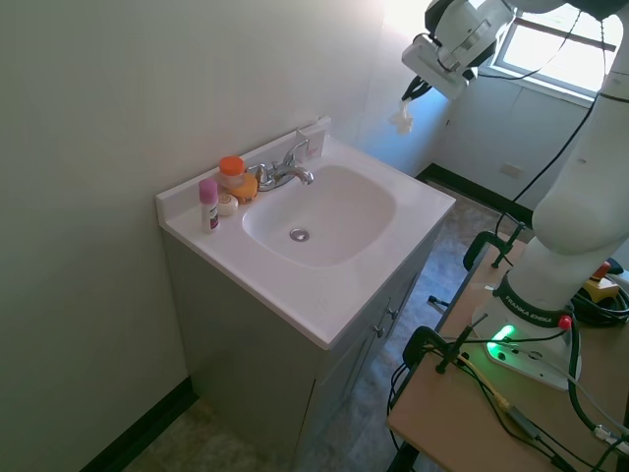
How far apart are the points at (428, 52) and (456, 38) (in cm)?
15.0
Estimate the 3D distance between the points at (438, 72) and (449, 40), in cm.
17.4
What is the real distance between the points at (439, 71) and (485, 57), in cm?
18.0
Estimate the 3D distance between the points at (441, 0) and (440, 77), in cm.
24.5
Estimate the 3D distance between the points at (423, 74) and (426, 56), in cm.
4.9
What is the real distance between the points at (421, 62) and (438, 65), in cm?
4.7
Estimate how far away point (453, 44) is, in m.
0.86
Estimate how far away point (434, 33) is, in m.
0.87
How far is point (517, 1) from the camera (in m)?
0.68
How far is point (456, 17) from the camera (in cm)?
82.9
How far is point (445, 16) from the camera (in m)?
0.83
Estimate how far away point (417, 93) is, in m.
1.10
